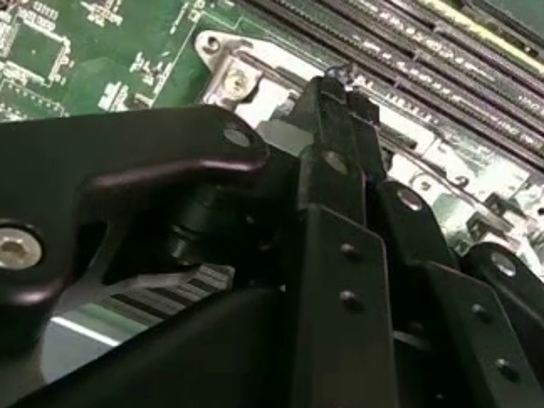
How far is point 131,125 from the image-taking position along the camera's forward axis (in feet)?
0.34

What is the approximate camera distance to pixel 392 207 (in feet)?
0.40

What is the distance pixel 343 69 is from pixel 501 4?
0.05 meters

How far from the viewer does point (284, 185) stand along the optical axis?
11.9 cm

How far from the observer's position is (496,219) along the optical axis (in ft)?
0.74

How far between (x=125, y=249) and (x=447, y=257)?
54mm

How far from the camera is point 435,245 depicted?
11.7 centimetres

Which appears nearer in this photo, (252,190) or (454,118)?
(252,190)

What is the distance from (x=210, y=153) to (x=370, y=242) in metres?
0.03

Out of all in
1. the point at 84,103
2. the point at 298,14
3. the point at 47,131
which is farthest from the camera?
the point at 84,103

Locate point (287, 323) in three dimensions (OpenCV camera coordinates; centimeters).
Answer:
(0.2, 1.4, 8.2)

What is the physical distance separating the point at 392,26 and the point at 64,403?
156 millimetres

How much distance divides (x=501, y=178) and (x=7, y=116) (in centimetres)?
16.3

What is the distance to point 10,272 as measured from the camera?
0.07 meters

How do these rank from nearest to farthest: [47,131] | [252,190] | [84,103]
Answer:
[47,131]
[252,190]
[84,103]

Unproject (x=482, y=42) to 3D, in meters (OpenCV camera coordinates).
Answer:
(0.062, -0.048, 0.193)

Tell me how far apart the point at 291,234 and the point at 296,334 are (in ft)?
0.08

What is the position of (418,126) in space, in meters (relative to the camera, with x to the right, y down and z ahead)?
(0.047, -0.025, 0.210)

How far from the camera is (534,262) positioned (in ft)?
0.78

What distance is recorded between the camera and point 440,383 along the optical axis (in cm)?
8.9

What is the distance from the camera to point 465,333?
8.9 centimetres

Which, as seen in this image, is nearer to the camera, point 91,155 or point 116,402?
point 116,402
